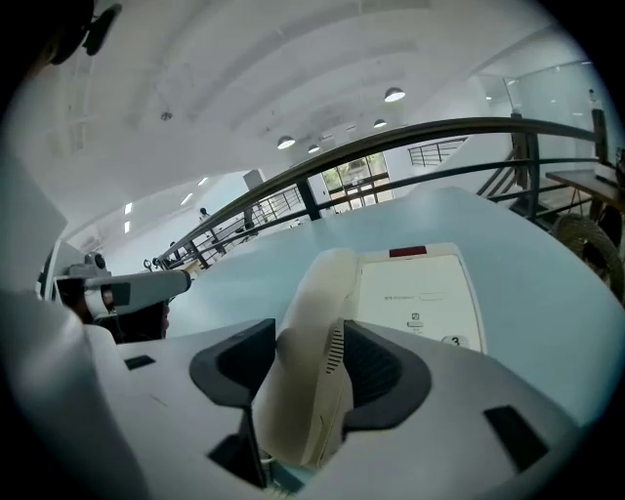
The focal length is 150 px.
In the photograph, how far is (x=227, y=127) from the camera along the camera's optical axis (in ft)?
10.30

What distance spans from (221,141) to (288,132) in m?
2.67

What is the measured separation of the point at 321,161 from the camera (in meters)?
0.65

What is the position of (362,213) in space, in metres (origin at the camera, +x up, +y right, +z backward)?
(0.134, 0.204, -0.565)

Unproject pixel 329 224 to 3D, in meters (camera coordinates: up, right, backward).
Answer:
(0.095, 0.074, -0.605)

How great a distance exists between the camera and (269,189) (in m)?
0.79

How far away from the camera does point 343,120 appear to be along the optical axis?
467.7cm

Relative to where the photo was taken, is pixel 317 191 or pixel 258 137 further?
pixel 317 191

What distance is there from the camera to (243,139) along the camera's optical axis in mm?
3942

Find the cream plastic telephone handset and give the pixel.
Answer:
(317, 292)

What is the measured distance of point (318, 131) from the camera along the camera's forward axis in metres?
5.18

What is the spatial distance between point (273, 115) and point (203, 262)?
4.85 meters

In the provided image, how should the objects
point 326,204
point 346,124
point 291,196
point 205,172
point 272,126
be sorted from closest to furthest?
point 326,204 → point 205,172 → point 272,126 → point 346,124 → point 291,196

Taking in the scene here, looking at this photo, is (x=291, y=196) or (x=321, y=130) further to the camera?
(x=291, y=196)

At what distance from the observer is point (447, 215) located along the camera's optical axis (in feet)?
1.00

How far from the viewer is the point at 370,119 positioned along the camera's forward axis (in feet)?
14.66

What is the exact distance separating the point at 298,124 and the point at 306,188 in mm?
5842

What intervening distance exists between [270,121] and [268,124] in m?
0.15
